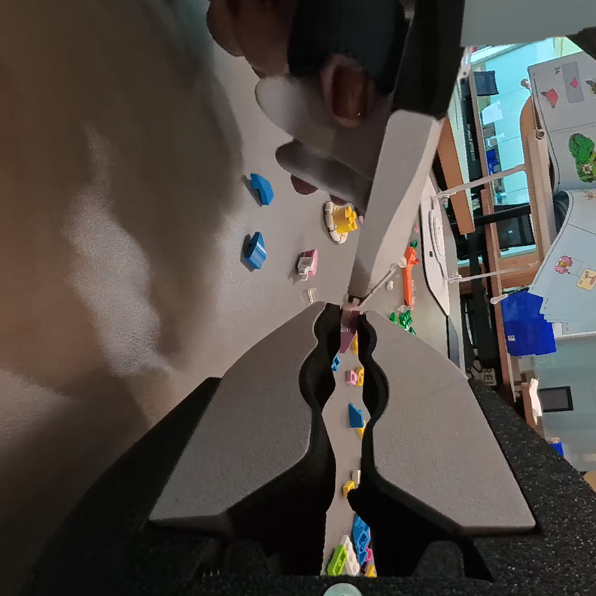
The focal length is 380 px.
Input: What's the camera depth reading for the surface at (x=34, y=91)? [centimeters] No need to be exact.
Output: From where the picture was taken, the surface at (x=34, y=91) is about 12 cm away.
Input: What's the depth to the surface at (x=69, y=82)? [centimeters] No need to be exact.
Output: The camera sees the surface at (x=69, y=82) at a depth of 13 cm.
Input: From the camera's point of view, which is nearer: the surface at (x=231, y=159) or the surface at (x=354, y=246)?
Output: In this photo, of the surface at (x=231, y=159) and the surface at (x=354, y=246), the one closer to the camera is the surface at (x=231, y=159).
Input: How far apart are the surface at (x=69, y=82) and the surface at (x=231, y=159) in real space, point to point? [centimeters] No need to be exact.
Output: distance from the surface at (x=69, y=82) to the surface at (x=231, y=159) is roughly 7 cm
